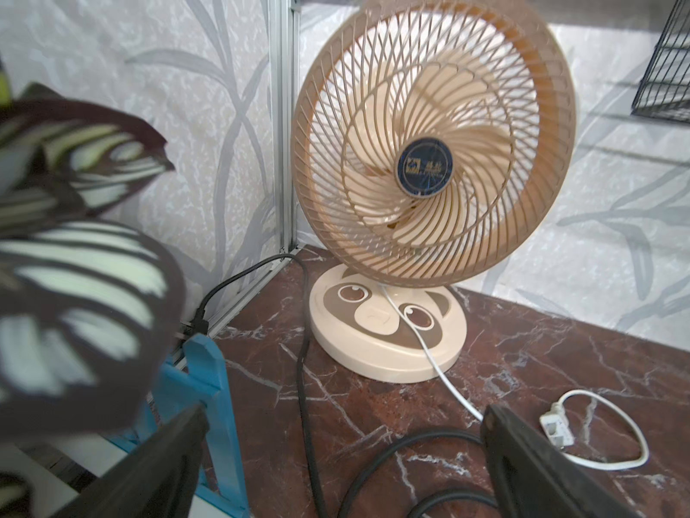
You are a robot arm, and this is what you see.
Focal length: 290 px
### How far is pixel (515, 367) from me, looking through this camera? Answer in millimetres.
365 millimetres

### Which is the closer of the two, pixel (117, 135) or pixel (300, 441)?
pixel (117, 135)

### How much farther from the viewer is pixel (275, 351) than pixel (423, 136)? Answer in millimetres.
113 millimetres

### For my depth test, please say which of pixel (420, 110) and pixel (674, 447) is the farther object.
pixel (674, 447)

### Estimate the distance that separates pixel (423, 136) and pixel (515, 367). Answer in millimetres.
297 millimetres

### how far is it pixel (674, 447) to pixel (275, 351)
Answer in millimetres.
428 millimetres

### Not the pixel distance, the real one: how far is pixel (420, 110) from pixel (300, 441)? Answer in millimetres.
286 millimetres

